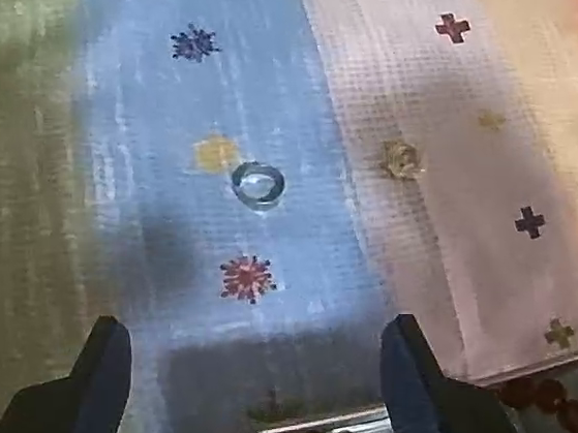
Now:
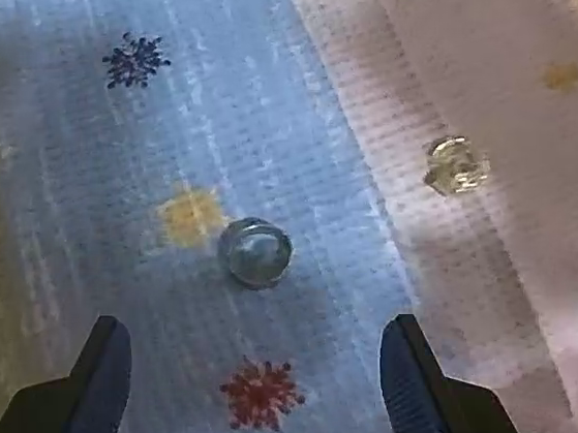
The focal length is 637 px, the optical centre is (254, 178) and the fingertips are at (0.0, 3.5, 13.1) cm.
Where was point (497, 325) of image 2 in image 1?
[419, 271]
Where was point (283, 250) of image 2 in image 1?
[277, 187]
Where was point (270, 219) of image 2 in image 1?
[272, 166]
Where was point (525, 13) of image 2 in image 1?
[474, 73]
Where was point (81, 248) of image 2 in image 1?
[136, 158]
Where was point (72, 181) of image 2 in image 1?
[137, 113]
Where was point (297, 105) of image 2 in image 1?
[303, 97]
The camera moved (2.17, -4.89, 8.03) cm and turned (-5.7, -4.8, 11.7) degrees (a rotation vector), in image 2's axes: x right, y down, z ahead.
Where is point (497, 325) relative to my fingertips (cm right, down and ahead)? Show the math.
Match in image 1: (419, 271)
Lens distortion: noticeable, but triangulation still works here
Corrected for the turn = (419, 271) rotated by (5.7, 4.8, -11.7) degrees = (485, 168)
Parallax in y = 168 - 325 = -157 px
Pixels from centre = 168 - 178 = -10 px
Depth = (focal length * move down - pixels from centre * move ahead) / parallax = (637 * (-4.89) - (-10) * 8.03) / (-157) = (-3114.93 - (-80.3)) / (-157) = -3034.63 / (-157) = 19.3 cm
Right of the camera ~ 7.9 cm
Down from the camera ~ 4.8 cm
From the fingertips = (right, down, depth) - fingertips = (7.9, 4.8, 19.3) - (0.0, 3.5, 13.1) = (7.9, 1.3, 6.2) cm
Between the fingers? no
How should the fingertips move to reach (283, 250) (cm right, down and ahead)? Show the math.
Match in image 1: (277, 187)
Lens distortion: small
Corrected for the turn = (277, 187) rotated by (5.7, 4.8, -11.7) degrees = (325, 113)
Parallax in y = 113 - 250 = -137 px
Pixels from centre = 113 - 178 = -65 px
Depth = (focal length * move down - pixels from centre * move ahead) / parallax = (637 * (-4.89) - (-65) * 8.03) / (-137) = (-3114.93 - (-521.95)) / (-137) = -2592.98 / (-137) = 18.9 cm
Right of the camera = (x - centre x) * depth / focal length = (283 - 254) * 18.9 / 637 = 0.9 cm
Down from the camera = (y - centre y) * depth / focal length = (250 - 178) * 18.9 / 637 = 2.1 cm
From the fingertips = (right, down, depth) - fingertips = (0.9, 2.1, 18.9) - (0.0, 3.5, 13.1) = (0.9, -1.4, 5.8) cm
Between the fingers? no
